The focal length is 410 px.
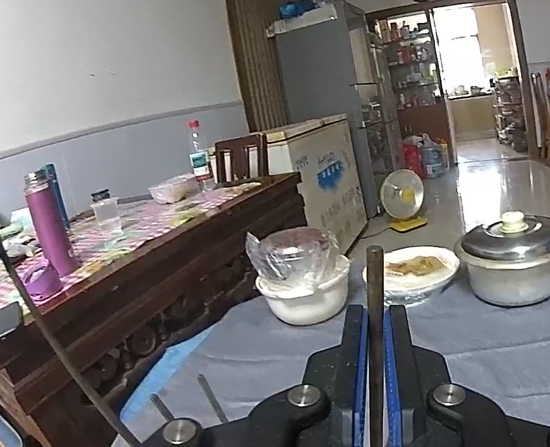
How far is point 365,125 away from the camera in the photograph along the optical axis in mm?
3149

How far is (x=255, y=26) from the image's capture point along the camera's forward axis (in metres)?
3.006

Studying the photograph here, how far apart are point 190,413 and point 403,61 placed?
478.5 centimetres

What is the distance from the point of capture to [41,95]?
4.884 feet

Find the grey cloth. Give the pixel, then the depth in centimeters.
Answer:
(528, 377), 42.8 centimeters

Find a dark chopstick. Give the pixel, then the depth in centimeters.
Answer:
(375,272), 12.5 centimeters

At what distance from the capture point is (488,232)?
63.9 cm

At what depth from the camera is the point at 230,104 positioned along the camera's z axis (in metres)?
2.730

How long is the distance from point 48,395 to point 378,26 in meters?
5.002

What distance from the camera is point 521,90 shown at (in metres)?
3.864

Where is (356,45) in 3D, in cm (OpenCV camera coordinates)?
(63.1, -149.8, 310.8)

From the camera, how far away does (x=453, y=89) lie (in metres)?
4.477

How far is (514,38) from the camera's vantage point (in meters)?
3.671

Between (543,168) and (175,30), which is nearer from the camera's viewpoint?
(175,30)

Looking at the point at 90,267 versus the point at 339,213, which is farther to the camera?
the point at 339,213

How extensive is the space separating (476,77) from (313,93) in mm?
2524

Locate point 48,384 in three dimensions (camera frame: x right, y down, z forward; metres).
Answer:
(-0.366, 0.244, 0.522)

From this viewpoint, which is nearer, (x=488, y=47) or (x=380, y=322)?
(x=380, y=322)

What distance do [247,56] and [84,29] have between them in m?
1.484
